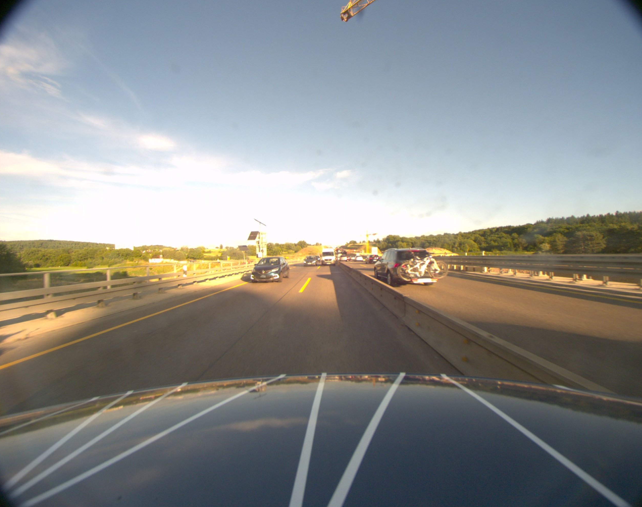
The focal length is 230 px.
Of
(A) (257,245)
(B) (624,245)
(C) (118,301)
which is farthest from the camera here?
(B) (624,245)

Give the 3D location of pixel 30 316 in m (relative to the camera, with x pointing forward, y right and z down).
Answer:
(5.45, -6.73, 1.45)

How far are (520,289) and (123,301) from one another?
51.2 feet

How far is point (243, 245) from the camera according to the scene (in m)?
31.8

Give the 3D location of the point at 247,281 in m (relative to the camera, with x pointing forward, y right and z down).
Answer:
(16.05, -5.03, 1.92)

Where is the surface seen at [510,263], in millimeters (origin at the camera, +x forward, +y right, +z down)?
(12370, 10195, 549)

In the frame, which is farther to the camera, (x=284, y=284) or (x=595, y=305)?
(x=284, y=284)

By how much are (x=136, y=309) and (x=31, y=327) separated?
221 cm

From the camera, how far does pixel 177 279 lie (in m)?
11.4

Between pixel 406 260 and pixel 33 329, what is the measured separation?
35.4 ft

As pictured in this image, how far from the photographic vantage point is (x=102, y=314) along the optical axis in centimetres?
718

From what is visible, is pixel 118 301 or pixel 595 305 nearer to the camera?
pixel 595 305

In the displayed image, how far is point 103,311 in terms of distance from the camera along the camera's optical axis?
7.46m

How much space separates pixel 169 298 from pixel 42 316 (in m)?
3.97

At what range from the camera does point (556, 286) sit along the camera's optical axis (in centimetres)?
935

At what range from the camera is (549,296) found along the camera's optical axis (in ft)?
25.5

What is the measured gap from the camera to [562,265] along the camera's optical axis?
379 inches

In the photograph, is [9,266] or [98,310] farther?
[9,266]

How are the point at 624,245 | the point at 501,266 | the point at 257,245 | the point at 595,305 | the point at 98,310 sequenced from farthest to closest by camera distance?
1. the point at 624,245
2. the point at 257,245
3. the point at 501,266
4. the point at 98,310
5. the point at 595,305

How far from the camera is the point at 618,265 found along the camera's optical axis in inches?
303

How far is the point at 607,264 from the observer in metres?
8.01

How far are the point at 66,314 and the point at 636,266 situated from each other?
1776 centimetres

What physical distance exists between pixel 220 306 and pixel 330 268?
727 inches
